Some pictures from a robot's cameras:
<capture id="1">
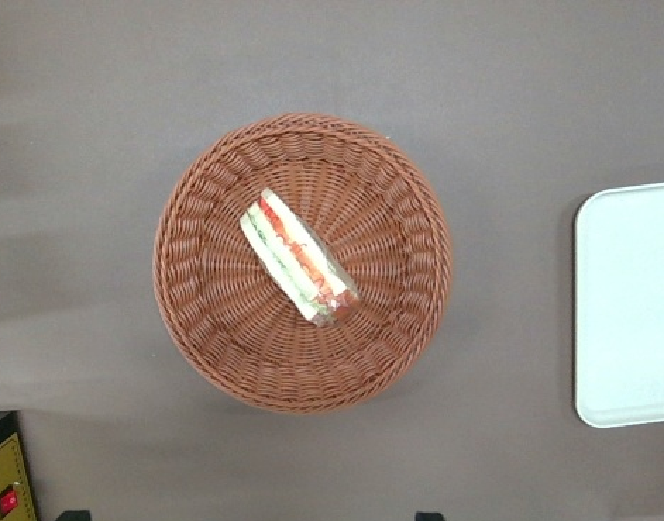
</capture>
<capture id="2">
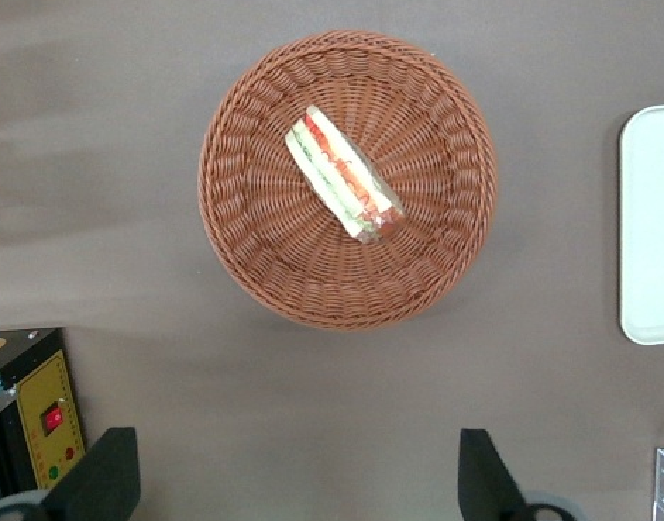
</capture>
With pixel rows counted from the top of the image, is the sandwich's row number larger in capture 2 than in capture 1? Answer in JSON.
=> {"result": "no"}
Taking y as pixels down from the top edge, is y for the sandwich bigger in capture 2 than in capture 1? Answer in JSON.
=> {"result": "no"}
